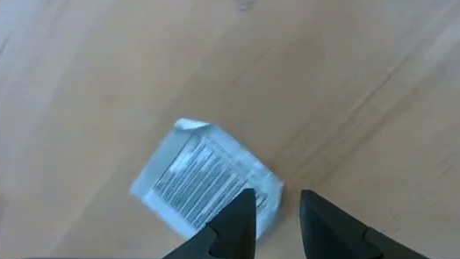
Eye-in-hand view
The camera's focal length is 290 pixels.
left or right of the gripper, the white printed packet at column 202, row 168? left
